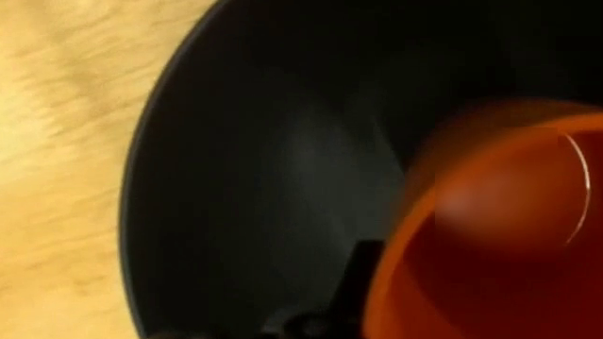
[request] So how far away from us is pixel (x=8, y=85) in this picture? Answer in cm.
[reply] approx. 23.4 cm
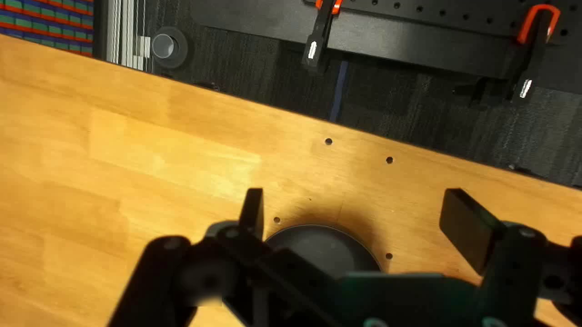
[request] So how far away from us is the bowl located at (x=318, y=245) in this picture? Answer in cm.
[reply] approx. 46.6 cm
